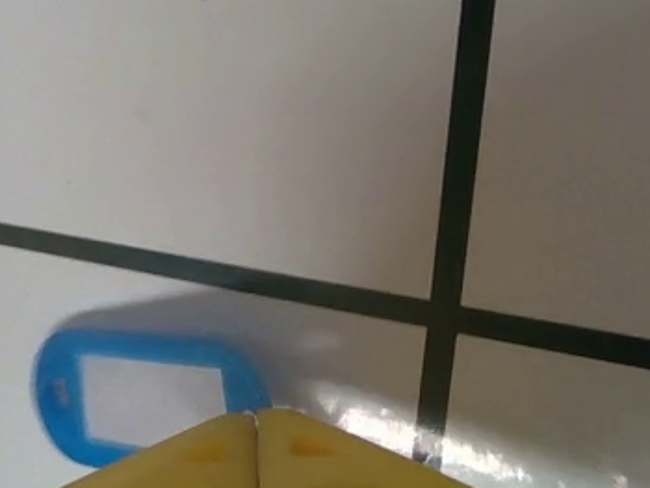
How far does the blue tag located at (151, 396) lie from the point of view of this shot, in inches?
4.7 inches
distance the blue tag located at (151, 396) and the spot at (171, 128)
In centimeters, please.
4.4 centimeters
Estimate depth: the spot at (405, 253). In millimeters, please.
100 millimeters
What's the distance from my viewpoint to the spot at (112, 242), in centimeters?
11.2 centimeters
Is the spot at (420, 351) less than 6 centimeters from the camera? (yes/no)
no
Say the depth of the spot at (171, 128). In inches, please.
4.1 inches
